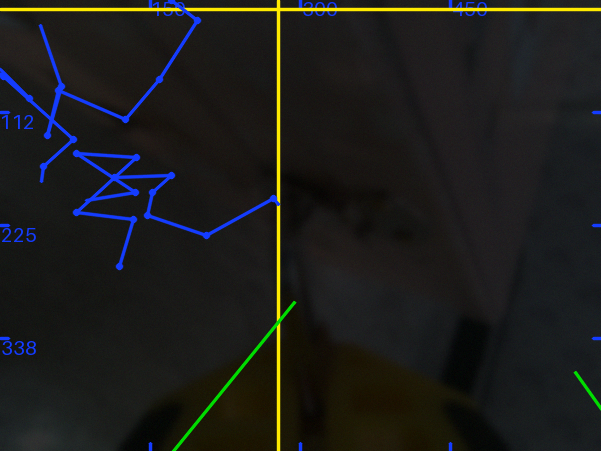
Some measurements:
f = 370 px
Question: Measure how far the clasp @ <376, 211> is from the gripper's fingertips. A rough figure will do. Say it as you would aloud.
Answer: Two inches.

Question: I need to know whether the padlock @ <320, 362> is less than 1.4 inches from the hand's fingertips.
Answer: Yes.

